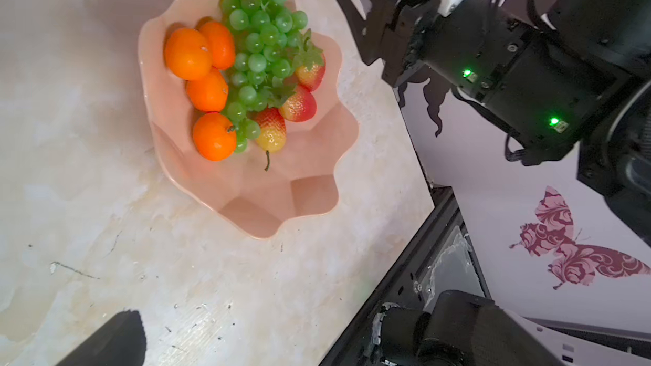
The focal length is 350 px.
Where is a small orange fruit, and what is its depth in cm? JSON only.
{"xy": [187, 53], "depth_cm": 29.6}
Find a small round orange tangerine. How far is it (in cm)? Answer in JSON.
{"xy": [214, 31], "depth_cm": 32.9}
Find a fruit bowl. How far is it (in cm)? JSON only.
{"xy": [256, 197], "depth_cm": 35.1}
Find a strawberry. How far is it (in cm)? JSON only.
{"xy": [298, 110], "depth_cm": 38.5}
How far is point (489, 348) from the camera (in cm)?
8.7
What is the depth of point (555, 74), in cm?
22.0
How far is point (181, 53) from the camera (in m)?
0.295
